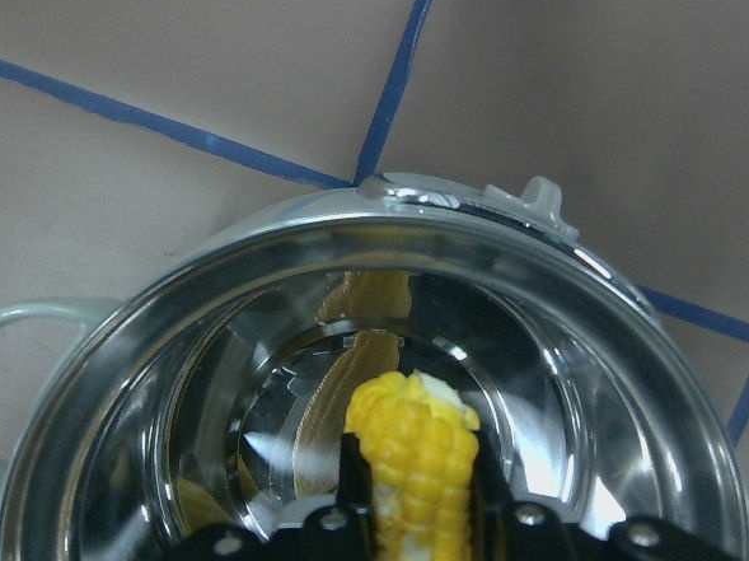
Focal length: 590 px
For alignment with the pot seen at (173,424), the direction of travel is left.
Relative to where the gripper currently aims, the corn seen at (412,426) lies 0.1 cm to the left and 1.5 cm up.
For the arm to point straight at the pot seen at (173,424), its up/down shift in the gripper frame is 2.1 cm down.
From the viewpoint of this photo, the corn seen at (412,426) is 15.2 cm away.
